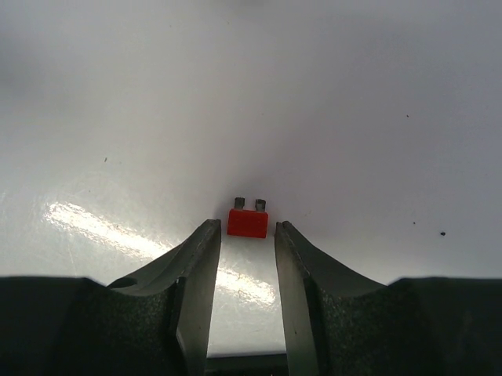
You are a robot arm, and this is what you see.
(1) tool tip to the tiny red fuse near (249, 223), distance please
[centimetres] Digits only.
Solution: 0.5
